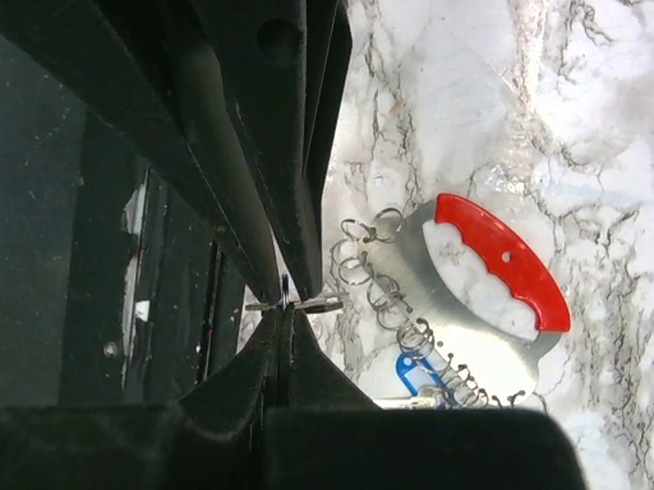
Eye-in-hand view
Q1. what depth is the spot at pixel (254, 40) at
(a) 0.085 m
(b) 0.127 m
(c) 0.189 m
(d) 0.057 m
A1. a

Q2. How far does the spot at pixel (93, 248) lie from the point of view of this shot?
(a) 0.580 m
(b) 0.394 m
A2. b

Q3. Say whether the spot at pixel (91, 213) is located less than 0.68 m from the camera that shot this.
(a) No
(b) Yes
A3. b

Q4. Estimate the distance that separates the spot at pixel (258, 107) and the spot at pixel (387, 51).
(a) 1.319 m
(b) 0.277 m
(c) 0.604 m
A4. b

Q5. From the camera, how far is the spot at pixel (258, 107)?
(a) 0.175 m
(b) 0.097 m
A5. b

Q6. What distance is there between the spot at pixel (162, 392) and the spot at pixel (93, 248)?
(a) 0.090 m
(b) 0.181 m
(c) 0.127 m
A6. c

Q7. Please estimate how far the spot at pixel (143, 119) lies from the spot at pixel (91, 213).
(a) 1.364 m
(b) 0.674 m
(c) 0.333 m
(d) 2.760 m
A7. c

